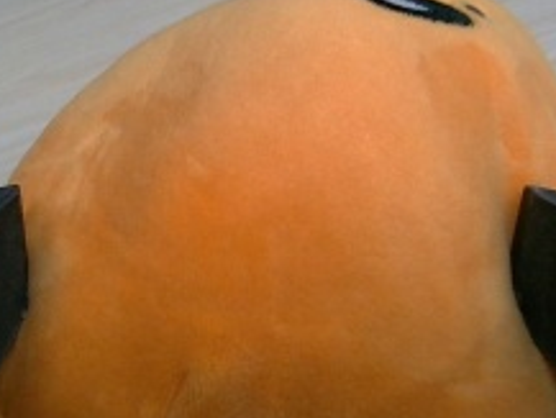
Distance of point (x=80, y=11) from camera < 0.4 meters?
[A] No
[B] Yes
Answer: B
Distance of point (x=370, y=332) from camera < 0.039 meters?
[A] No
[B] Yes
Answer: A
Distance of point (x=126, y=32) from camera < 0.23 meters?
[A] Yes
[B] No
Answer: B
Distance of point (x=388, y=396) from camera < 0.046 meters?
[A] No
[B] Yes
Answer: A
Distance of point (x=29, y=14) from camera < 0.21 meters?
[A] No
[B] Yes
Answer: A
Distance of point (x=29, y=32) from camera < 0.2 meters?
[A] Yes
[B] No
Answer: B
